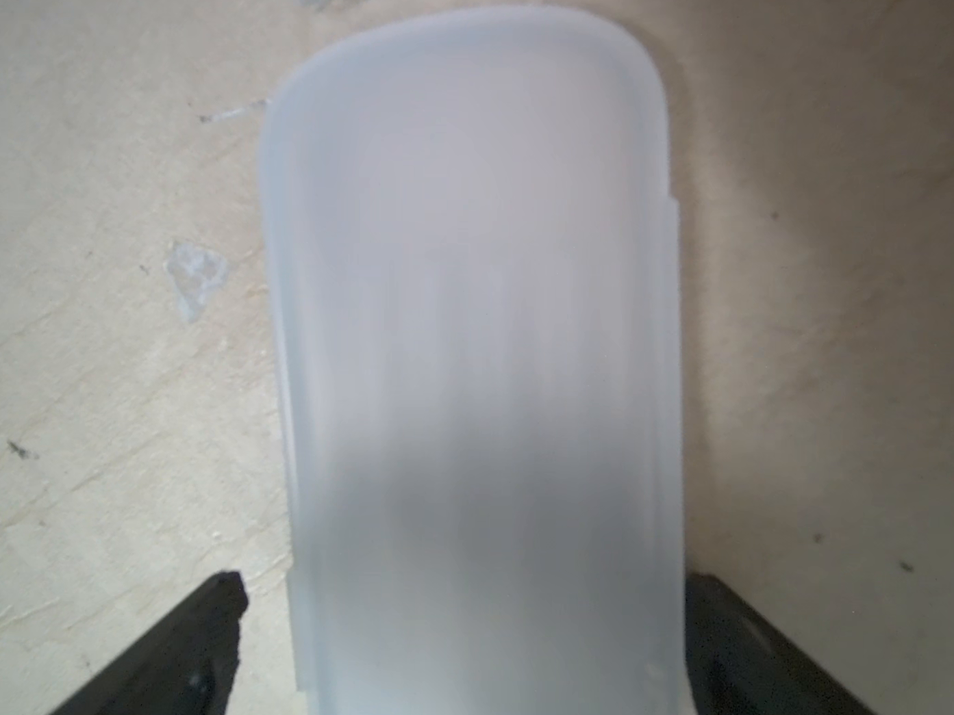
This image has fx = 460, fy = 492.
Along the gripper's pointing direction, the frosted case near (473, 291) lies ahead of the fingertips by 1.2 in.
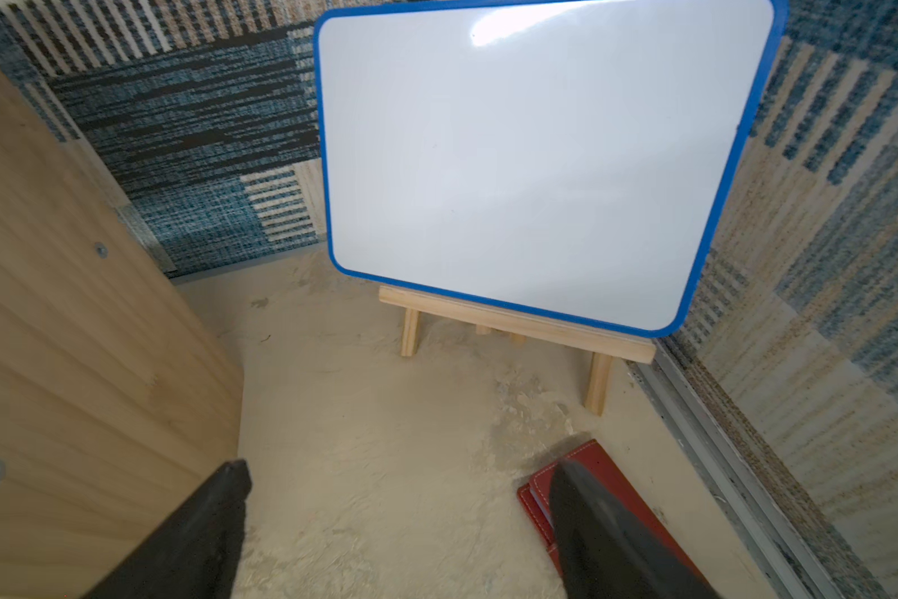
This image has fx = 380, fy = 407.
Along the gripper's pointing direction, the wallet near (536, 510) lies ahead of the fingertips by 4.7 in.
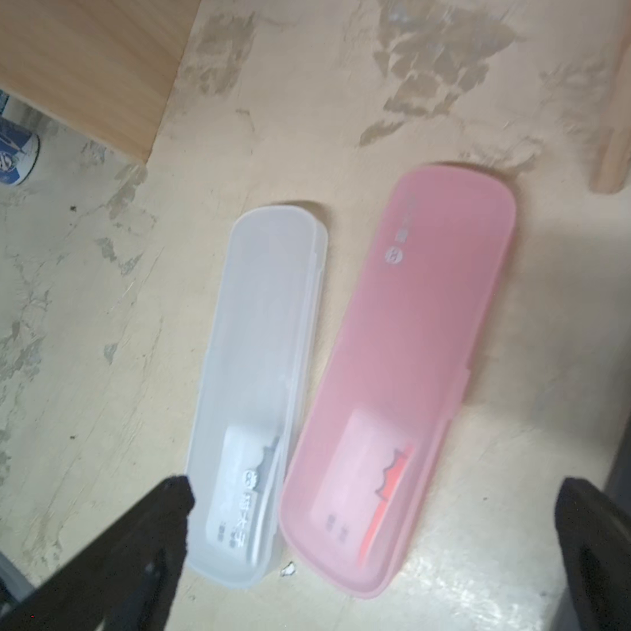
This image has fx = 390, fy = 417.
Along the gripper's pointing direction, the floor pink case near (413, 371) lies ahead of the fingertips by 4.6 in.
